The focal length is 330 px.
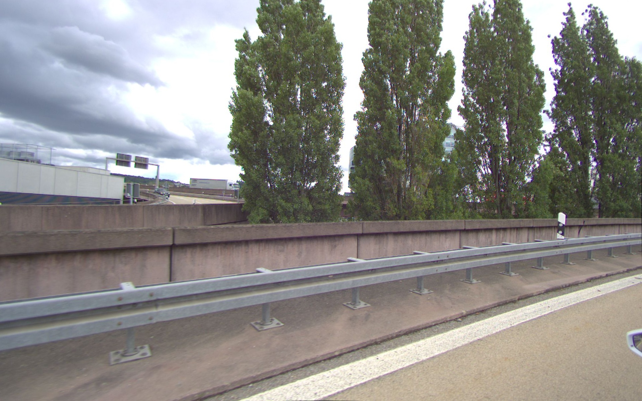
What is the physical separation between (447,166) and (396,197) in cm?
363

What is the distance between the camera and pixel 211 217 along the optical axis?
49.3 ft

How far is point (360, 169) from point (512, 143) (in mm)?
11159

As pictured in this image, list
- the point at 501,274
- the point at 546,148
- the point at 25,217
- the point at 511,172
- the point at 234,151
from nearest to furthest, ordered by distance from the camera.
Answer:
the point at 501,274 < the point at 25,217 < the point at 234,151 < the point at 511,172 < the point at 546,148

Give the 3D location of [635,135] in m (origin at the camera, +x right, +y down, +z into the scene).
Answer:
(22.79, -4.72, 24.06)

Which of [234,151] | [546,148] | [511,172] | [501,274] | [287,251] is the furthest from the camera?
[546,148]

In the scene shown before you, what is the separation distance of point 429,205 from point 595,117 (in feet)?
60.1

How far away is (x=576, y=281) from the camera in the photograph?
624cm

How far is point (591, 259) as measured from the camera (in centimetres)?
836

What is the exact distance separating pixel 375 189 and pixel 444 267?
19256 mm

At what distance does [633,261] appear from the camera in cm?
830

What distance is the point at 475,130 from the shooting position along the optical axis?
24.8 m

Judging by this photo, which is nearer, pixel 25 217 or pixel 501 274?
pixel 501 274

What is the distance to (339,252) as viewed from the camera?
18.1ft

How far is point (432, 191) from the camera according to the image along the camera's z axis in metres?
21.2

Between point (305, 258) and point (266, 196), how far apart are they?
1151 centimetres

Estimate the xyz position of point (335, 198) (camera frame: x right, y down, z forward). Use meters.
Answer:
(0.64, -0.23, 17.47)

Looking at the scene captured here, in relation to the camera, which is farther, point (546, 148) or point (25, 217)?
point (546, 148)

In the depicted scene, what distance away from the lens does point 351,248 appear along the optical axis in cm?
566

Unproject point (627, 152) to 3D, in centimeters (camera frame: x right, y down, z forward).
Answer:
(2212, -355, 2392)

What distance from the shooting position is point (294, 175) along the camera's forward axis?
14.9 metres

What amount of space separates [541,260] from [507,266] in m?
1.69

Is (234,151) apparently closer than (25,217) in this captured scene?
No
